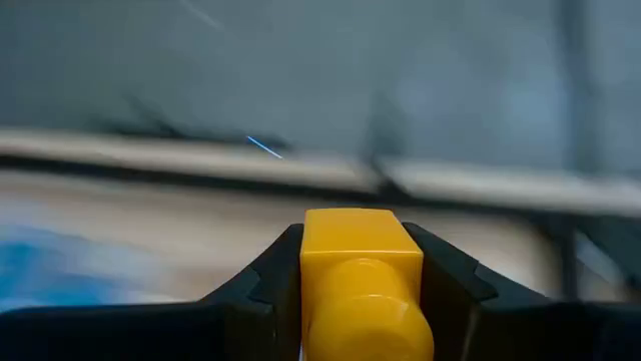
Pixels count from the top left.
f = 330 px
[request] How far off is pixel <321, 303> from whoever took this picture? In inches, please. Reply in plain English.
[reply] The camera sees pixel <321, 303> at a depth of 2.8 inches.
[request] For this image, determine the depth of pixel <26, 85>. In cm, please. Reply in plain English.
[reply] In camera coordinates, pixel <26, 85> has a depth of 42.5 centimeters.
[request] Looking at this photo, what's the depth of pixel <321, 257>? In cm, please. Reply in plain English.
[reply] Relative to the camera, pixel <321, 257> sits at a depth of 7.8 centimeters.
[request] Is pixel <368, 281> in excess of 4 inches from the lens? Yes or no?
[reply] no
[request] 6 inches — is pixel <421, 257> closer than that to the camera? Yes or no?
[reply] yes
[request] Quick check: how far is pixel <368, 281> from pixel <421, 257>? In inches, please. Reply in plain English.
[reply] Straight-line distance, pixel <368, 281> to pixel <421, 257>: 0.7 inches.
